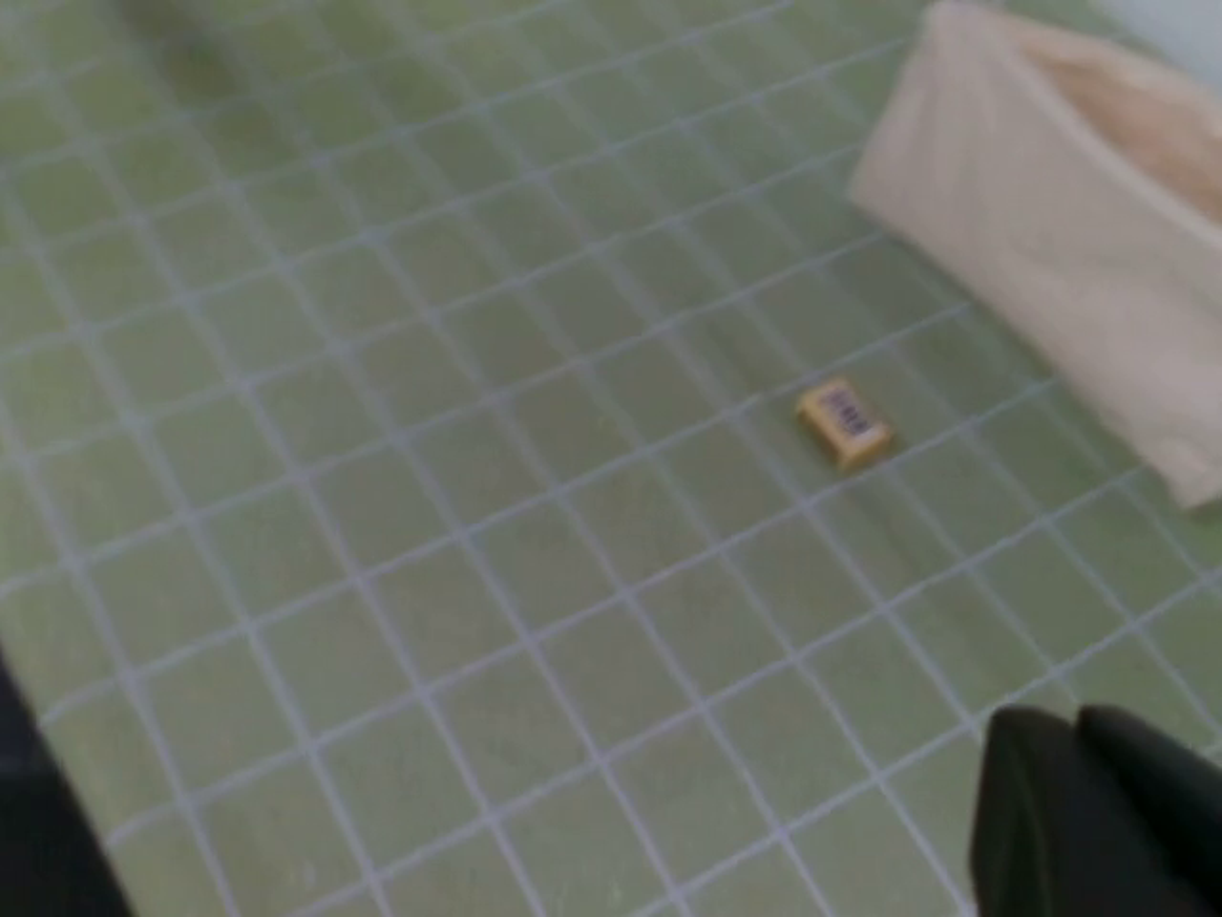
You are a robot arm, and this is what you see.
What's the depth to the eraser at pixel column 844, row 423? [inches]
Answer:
17.4 inches
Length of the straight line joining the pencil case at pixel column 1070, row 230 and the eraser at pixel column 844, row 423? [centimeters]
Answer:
10.5 centimeters
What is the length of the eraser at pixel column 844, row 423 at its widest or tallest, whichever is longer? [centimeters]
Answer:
3.5 centimeters
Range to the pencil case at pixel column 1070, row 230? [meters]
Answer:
0.418 meters
